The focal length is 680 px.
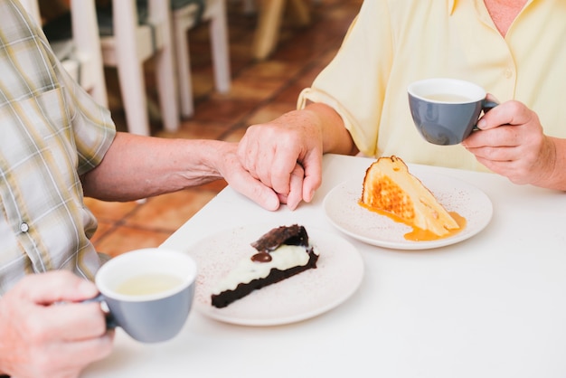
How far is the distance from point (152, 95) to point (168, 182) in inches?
96.3

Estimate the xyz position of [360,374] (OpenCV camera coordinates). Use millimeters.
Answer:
(82, 197, 725)

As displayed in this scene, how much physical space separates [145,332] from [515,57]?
2.81 ft

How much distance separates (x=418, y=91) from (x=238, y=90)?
2.79m

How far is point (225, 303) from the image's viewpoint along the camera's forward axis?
816 mm

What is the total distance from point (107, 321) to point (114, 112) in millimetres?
2862

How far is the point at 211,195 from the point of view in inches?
105

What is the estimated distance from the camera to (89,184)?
1260 mm

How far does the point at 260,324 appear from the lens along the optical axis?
2.53 ft

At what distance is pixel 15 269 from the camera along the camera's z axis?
1011 millimetres

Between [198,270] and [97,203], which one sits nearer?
[198,270]

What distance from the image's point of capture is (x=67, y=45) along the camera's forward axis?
2447 millimetres

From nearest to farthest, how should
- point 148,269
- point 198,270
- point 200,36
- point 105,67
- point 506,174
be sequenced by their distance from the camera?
point 148,269 < point 198,270 < point 506,174 < point 105,67 < point 200,36

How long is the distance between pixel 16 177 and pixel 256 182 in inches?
14.4

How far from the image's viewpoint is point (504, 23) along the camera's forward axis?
122 centimetres

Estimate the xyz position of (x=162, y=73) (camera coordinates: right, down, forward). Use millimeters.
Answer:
(-565, -539, 3197)

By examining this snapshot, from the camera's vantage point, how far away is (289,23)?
15.9ft

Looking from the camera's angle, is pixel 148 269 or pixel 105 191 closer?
pixel 148 269

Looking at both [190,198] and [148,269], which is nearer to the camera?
[148,269]

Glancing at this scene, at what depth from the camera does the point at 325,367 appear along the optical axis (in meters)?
0.74

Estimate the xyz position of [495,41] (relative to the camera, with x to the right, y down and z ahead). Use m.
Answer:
(0.38, -0.26, 1.21)

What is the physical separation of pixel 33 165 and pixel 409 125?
2.26ft

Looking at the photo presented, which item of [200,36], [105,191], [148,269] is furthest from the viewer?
[200,36]
